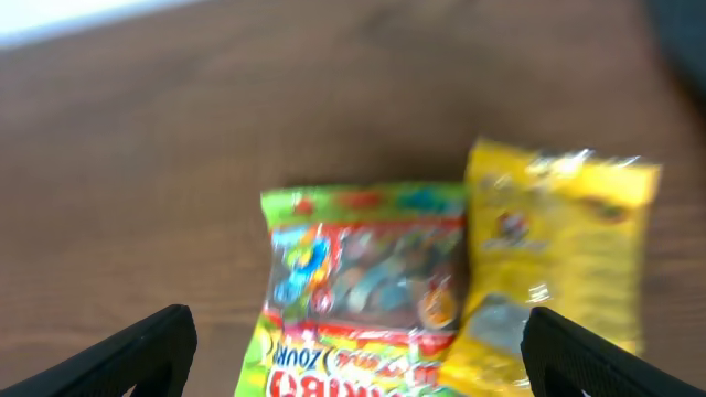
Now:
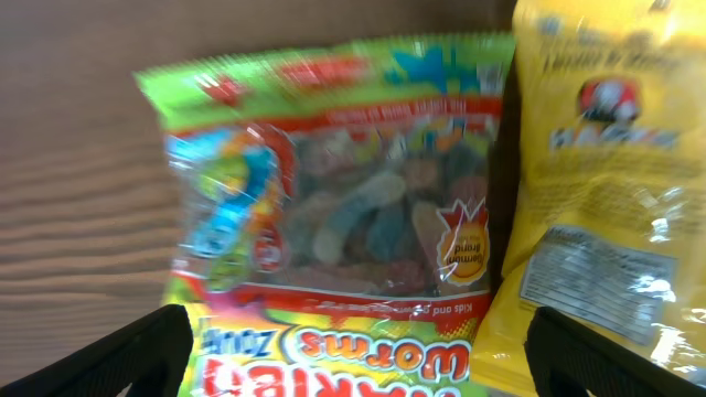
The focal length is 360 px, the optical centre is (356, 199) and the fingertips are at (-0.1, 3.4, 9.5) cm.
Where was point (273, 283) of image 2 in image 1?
[325, 319]
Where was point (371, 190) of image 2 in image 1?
[384, 267]
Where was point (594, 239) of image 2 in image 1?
[507, 302]
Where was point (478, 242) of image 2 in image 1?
[446, 302]
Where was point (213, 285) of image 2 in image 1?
[285, 320]
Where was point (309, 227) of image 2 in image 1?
[347, 287]
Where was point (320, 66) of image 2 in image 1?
[359, 196]
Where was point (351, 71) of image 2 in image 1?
[376, 199]
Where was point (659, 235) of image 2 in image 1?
[539, 299]
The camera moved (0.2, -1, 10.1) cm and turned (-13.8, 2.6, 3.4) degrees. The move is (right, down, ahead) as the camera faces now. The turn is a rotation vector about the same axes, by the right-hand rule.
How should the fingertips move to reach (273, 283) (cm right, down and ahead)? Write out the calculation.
Match in image 1: (325, 319)
Lens distortion: small
Corrected for the turn = (325, 319) rotated by (13.8, -2.6, -3.4) degrees = (315, 231)
Shift in y = 231 - 283 = -52 px
Pixels from centre = 231 - 199 = 32 px
Depth = (focal length · move down - pixels from centre · move ahead) / shift = (360 · (-1) - 32 · 10.1) / (-52) = (-360 - 323.2) / (-52) = -683.2 / (-52) = 13.1 cm
Right of the camera = (x - centre x) · depth / focal length = (273 - 356) · 13.1 / 360 = -3.0 cm
Down from the camera = (y - centre y) · depth / focal length = (283 - 199) · 13.1 / 360 = 3.1 cm
From the fingertips = (right, down, depth) - fingertips = (-3.0, 3.1, 13.1) - (-0.1, 3.4, 9.5) = (-2.9, -0.3, 3.6) cm
Would closing now pinch that exact spot? no
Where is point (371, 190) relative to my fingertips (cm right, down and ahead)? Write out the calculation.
Match in image 1: (384, 267)
Lens distortion: small, but there's too little parallax to triangulate reliably
Depth by eye ≈ 13.0 cm
Right of the camera = (x - centre x) · depth / focal length = (371 - 356) · 13.0 / 360 = 0.5 cm
Down from the camera = (y - centre y) · depth / focal length = (190 - 199) · 13.0 / 360 = -0.3 cm
From the fingertips = (right, down, depth) - fingertips = (0.5, -0.3, 13.0) - (-0.1, 3.4, 9.5) = (0.6, -3.7, 3.5) cm
Would closing now pinch that exact spot? no
